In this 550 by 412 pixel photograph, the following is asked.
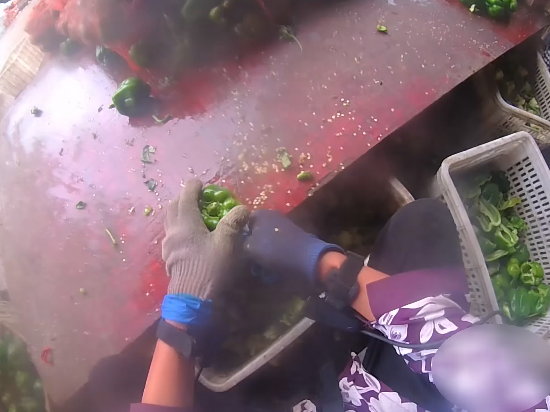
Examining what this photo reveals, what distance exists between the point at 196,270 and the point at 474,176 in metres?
0.67

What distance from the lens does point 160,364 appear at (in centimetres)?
25.4

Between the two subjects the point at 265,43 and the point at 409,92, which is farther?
the point at 265,43

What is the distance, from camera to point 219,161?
453 millimetres

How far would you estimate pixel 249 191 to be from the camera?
0.43 meters

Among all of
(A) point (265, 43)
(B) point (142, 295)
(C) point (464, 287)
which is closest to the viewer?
(C) point (464, 287)

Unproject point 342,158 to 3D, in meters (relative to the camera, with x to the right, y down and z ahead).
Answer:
(0.105, -0.077, 0.424)

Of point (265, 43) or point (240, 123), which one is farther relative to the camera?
point (265, 43)

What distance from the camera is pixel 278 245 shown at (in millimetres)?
304

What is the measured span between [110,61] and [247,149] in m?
0.61

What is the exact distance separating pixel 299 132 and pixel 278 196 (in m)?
0.12

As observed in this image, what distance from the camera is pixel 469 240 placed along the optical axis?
423 millimetres

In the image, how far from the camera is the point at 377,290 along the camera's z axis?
265 mm

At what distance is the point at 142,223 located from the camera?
17.45 inches

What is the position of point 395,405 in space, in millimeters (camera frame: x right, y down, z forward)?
(163, 262, 276)

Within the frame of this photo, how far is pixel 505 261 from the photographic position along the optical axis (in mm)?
545

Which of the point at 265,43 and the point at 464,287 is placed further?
the point at 265,43

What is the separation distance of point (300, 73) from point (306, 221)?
1.090ft

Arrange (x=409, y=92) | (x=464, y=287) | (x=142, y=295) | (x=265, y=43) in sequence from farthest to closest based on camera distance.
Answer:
(x=265, y=43)
(x=409, y=92)
(x=142, y=295)
(x=464, y=287)

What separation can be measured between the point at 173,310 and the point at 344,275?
0.635ft

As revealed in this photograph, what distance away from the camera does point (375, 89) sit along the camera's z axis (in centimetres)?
45.5

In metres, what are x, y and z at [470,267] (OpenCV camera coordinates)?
(0.385, 0.108, 0.440)

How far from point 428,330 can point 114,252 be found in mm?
488
